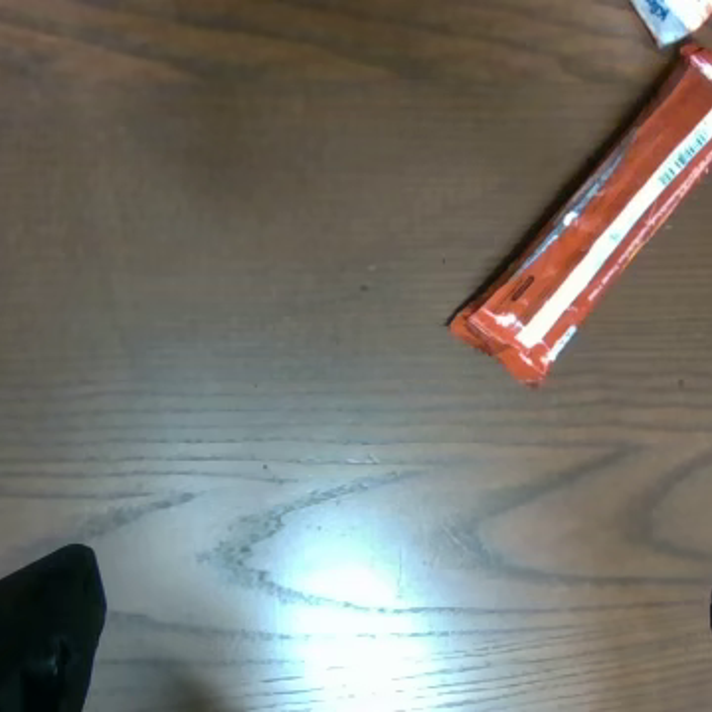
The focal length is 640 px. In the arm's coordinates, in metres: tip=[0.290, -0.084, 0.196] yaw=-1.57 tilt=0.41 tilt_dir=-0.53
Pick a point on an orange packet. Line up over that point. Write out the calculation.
Orange packet: pixel (521, 323)
Spot straight below the gripper: (304, 383)
Error right in the picture ≈ 0.098 m
Error up in the picture ≈ 0.028 m
Picture right, in the arm's axes = (cos(yaw), sin(yaw)) = (cos(-1.57), sin(-1.57)) = (0.001, -1.000)
Picture up, in the arm's axes = (-sin(yaw), cos(yaw)) = (1.000, 0.001)
Move = error right · picture right + error up · picture up = 0.098 · (0.001, -1.000) + 0.028 · (1.000, 0.001) = (0.028, -0.098) m
Goal = tip + move = (0.290, -0.084) + (0.028, -0.098) = (0.318, -0.182) m
Distance to move = √(0.028² + (-0.098)²) = 0.102 m
Already lined up (within 0.02 m)? 0.102 ≥ 0.02, so no
